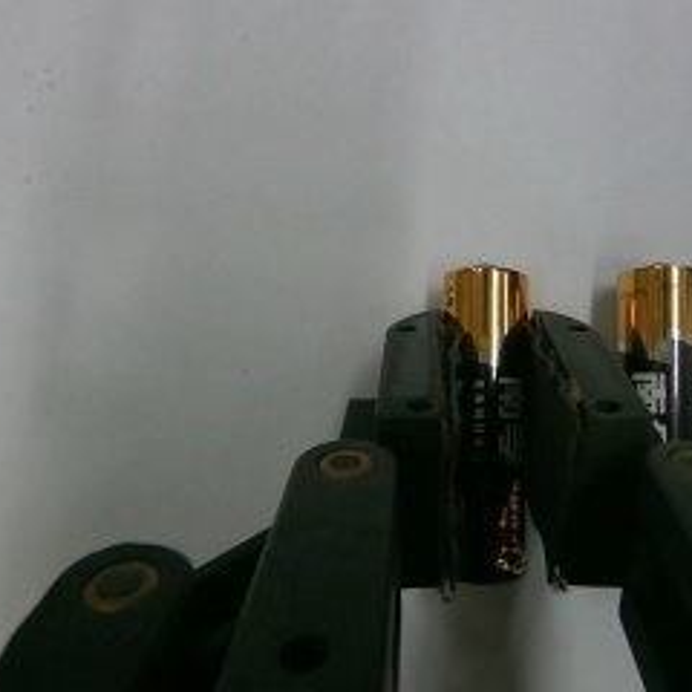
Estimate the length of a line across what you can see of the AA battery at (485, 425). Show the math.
Actual size ≈ 4.7 cm
Endpoints: (485, 266), (485, 580)
Size in pixels = 580 - 266 = 314 px
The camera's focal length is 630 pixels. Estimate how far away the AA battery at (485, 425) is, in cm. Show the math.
Distance from the camera = focal length × actual size / size in pixels = 630 × 4.7 / 314 = 9.4 cm
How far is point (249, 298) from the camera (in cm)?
11.2
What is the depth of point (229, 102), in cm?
11.6
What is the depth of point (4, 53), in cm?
11.7
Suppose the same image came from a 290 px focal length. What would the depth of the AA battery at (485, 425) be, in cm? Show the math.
Distance from the camera = focal length × actual size / size in pixels = 290 × 4.7 / 314 = 4.3 cm
